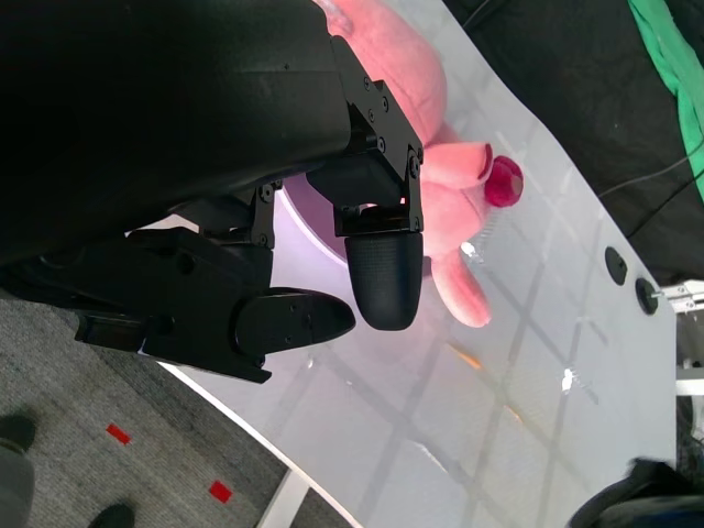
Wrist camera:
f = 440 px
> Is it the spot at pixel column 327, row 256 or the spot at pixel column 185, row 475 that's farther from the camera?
spot at pixel column 185, row 475
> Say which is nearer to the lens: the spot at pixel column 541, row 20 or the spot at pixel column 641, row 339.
spot at pixel column 641, row 339
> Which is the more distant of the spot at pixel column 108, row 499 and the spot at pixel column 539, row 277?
spot at pixel column 108, row 499
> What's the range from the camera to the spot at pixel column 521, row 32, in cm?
80.5
